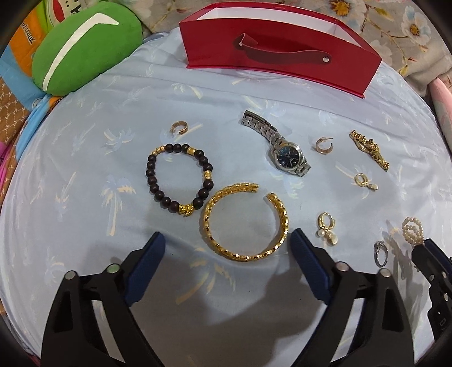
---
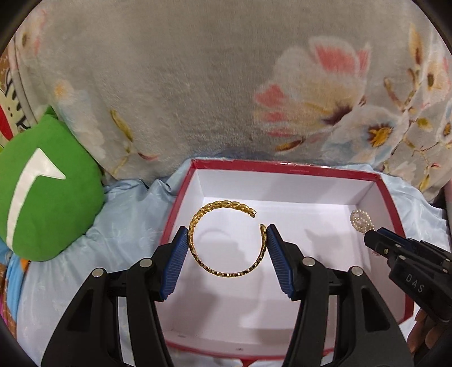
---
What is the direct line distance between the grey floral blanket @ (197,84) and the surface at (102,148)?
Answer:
roughly 232 millimetres
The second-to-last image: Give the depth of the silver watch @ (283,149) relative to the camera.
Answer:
About 135 millimetres.
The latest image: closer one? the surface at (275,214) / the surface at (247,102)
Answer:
The surface at (247,102) is closer.
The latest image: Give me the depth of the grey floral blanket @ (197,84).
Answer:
Estimated at 206 millimetres.
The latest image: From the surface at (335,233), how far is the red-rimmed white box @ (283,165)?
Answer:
Close to 156 millimetres.
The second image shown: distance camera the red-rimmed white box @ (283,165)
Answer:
Somewhere near 244 millimetres.
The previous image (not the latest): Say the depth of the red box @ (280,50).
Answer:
Somewhere near 192 millimetres.
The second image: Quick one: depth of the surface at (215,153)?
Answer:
It's roughly 314 millimetres from the lens.
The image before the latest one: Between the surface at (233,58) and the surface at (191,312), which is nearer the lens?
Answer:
It looks like the surface at (191,312) is nearer.
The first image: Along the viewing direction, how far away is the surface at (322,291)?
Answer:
I'd say 60 millimetres.
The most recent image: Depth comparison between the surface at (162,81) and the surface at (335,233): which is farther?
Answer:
The surface at (335,233), it's more distant.
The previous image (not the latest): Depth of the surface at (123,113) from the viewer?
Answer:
Approximately 191 millimetres.
